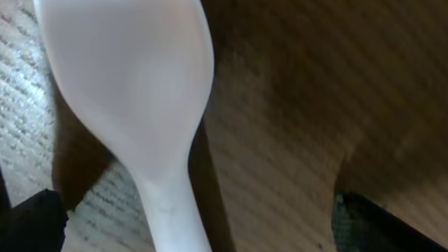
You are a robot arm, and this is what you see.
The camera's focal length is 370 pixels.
Distance of the white spoon at <125, 28> from the gripper fingertips in inches? Leave out the unit.
Answer:
2.0
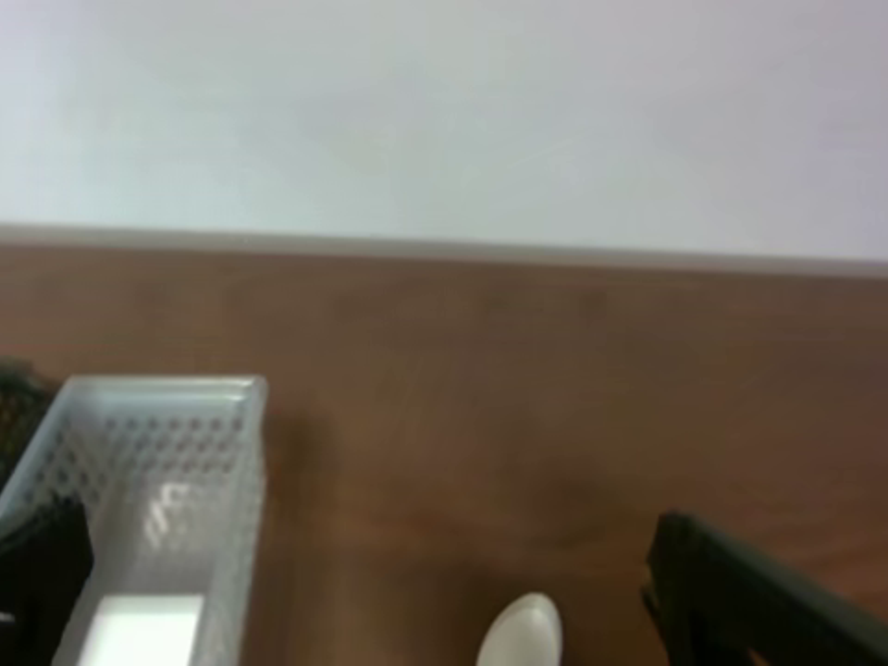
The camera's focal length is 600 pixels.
Distance of the white basket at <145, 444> from the gripper fingertips in inches? Leave out the unit.
Answer:
12.9
